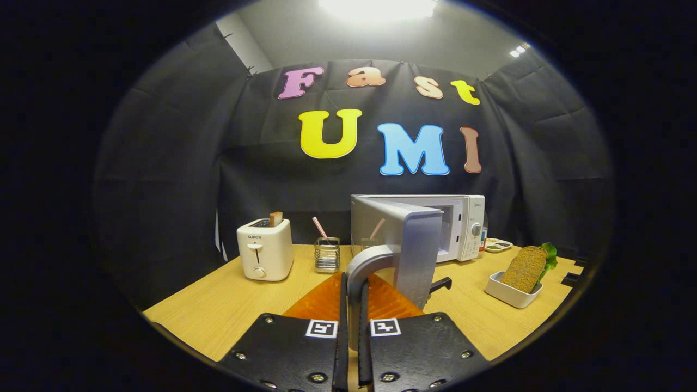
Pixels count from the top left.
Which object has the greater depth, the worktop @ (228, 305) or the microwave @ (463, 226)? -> microwave
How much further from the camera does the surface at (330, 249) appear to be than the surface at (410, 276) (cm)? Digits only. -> 40.5
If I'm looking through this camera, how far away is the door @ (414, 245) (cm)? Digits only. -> 11.8
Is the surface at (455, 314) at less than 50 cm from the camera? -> yes
